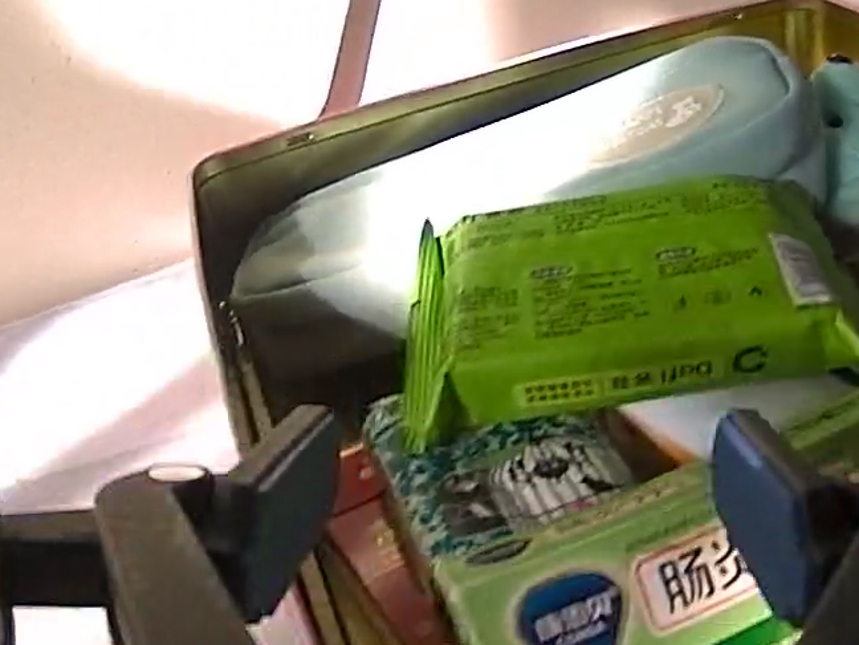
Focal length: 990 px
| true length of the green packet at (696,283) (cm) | 11.9 |
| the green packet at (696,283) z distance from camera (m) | 0.252 |
